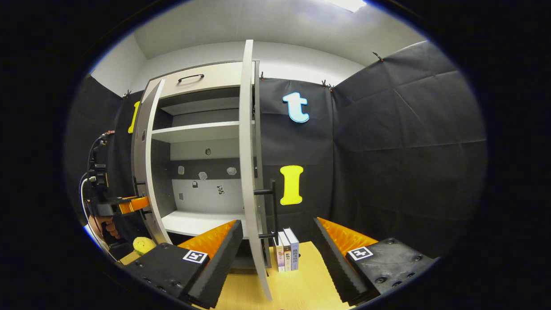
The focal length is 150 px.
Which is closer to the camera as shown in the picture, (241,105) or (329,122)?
(241,105)

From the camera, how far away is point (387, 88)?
569mm

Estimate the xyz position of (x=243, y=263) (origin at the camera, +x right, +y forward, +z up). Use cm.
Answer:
(-14.4, 45.4, -55.4)

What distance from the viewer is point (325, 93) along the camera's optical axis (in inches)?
45.12

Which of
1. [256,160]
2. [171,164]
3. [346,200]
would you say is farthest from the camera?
[346,200]

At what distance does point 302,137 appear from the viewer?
1021 millimetres

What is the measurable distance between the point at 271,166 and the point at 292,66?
3.591 ft

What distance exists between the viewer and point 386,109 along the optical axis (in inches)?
23.93

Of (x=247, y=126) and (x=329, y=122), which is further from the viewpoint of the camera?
(x=329, y=122)

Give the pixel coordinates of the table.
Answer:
[296,287]

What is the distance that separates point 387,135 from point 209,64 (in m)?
0.966

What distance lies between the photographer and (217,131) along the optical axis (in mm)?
517

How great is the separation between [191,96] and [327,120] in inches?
39.38

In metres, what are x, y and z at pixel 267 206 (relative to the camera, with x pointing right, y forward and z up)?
(-0.051, 0.915, -0.395)

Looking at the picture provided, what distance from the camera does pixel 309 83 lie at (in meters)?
1.123

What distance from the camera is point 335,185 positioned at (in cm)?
103.1

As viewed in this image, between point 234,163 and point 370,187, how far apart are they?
0.798 metres

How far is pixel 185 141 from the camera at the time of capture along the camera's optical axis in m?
0.640
